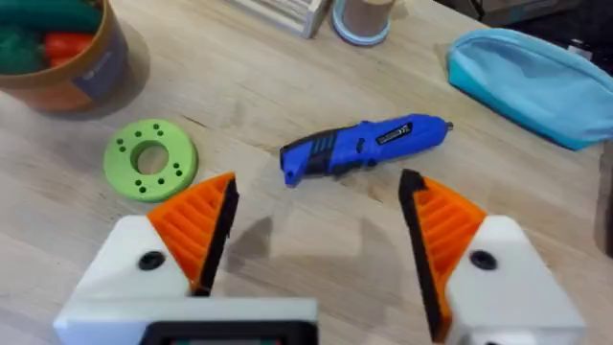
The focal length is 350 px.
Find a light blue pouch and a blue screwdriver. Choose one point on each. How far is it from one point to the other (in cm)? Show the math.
Light blue pouch: pixel (536, 78), depth: about 42.3 cm
Blue screwdriver: pixel (364, 149), depth: about 38.0 cm
Gap in the image plane: about 23.3 cm
Depth gap = 42.3 - 38.0 = 4.3 cm
Total distance = sqrt(gap in the image plane^2 + depth gap^2) = sqrt(23.3^2 + 4.3^2) = 23.7 cm
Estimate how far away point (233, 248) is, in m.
0.370
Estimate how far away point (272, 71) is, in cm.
43.5
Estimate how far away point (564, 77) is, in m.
0.408
